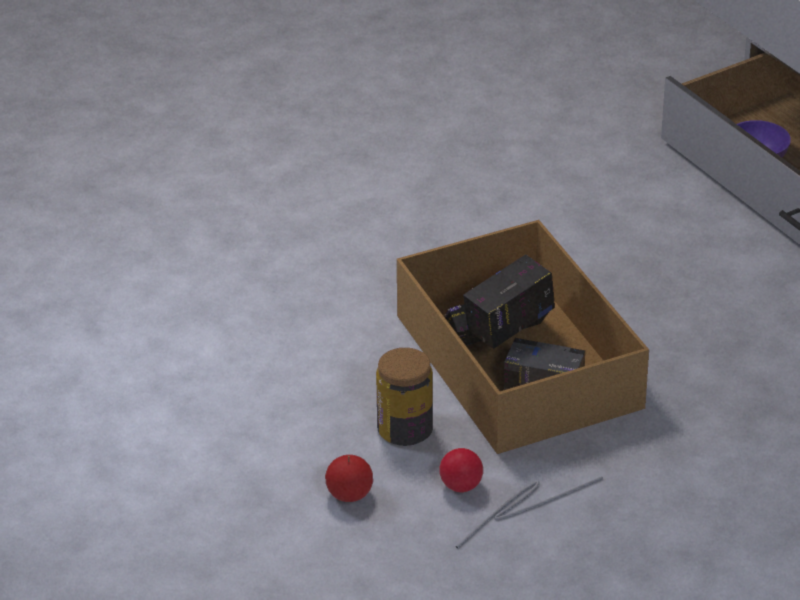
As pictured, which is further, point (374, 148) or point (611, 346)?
point (374, 148)

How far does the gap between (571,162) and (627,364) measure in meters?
0.71

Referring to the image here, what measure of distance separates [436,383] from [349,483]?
0.33m

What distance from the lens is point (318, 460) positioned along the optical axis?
3585 mm

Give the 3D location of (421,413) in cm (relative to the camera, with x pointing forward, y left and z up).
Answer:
(357.2, -3.3, -17.4)

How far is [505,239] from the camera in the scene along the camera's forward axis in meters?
3.86

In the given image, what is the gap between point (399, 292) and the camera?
3824mm

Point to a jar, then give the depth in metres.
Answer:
(404, 396), 3.540 metres

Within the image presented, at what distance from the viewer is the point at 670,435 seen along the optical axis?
3622mm

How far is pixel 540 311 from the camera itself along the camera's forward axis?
12.148ft

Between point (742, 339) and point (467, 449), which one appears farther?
point (742, 339)

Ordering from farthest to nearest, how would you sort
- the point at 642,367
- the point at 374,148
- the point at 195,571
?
the point at 374,148 > the point at 642,367 > the point at 195,571

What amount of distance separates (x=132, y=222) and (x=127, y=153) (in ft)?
0.72

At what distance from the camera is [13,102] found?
4399 mm

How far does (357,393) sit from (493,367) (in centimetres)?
22.6

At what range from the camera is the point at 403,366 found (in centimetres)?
355.0

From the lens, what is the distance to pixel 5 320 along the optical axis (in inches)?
152.38

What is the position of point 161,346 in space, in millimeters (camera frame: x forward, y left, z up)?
(3811, 391, -76)
